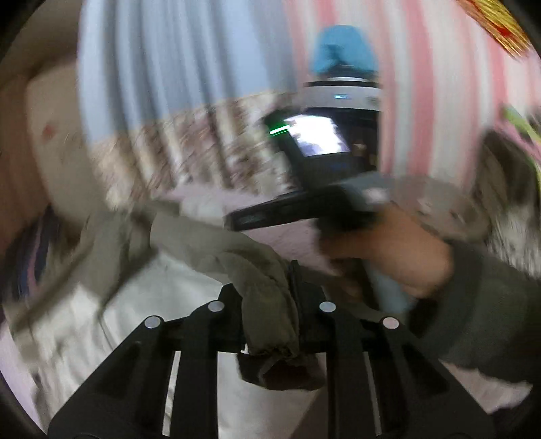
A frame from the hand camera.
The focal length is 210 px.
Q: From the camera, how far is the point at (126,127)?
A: 0.461 m
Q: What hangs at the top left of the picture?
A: A light blue curtain.
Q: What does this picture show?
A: A dark gripper holds a piece of olive-grey fabric over a light surface, with a blurry hand and a black device on the right and curtains behind.
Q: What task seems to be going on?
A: Handling a piece of clothing or cloth.
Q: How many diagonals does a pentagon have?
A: A pentagon has five diagonals.
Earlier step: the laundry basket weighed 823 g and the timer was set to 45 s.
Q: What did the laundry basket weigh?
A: The laundry basket weighed 823 g.
